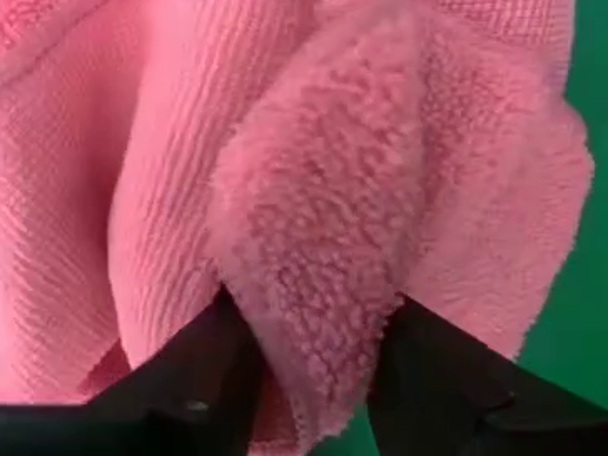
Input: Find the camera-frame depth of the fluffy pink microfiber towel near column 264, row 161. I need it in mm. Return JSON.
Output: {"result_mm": 85}
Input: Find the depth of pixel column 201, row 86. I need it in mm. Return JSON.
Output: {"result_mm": 92}
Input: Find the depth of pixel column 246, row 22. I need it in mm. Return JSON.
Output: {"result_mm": 93}
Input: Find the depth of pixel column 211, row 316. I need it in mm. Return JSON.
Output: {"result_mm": 87}
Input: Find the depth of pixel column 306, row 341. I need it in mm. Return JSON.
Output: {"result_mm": 88}
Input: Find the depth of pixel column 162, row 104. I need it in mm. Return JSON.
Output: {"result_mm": 95}
